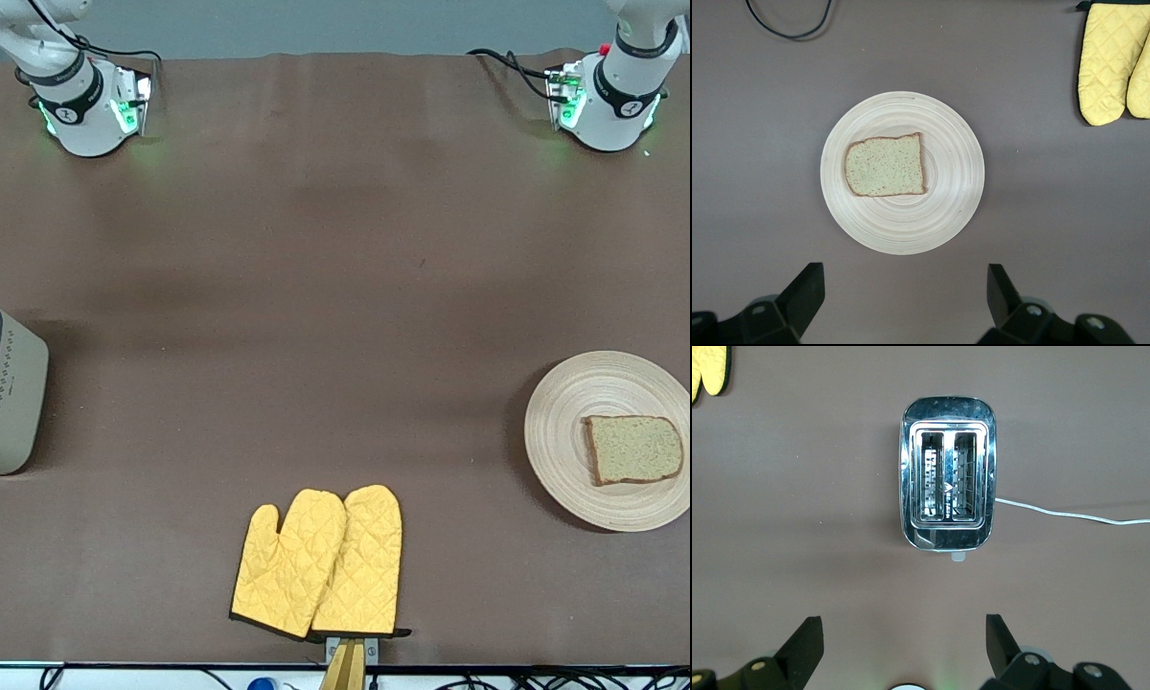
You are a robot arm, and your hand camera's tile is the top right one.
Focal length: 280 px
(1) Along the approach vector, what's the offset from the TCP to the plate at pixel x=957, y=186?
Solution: About 37.0 cm, forward only.
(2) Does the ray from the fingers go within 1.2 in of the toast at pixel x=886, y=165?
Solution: No.
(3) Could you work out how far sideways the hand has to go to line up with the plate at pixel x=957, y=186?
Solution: That's 7.4 cm right.
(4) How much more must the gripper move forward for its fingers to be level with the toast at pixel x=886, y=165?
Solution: Roughly 35.3 cm.
